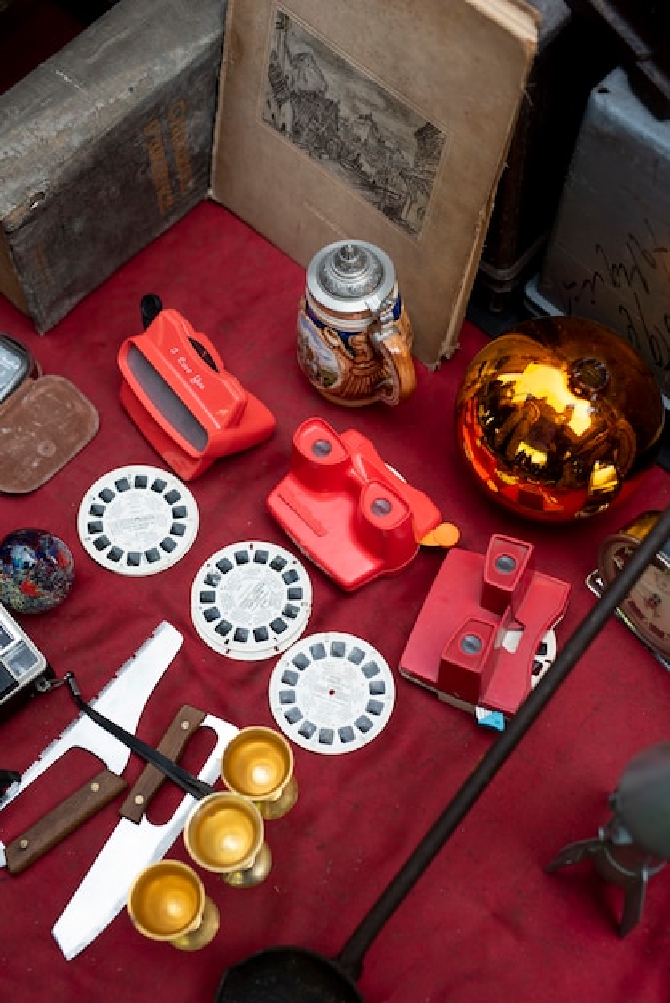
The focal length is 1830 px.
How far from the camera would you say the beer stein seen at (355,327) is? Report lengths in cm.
138.4
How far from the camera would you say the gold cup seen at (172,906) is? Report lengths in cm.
123.0
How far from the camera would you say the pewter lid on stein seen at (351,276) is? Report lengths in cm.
137.1
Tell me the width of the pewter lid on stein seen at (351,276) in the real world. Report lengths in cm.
6.5
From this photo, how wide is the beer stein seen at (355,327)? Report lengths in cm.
8.5
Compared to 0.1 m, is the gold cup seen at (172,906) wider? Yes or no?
No.
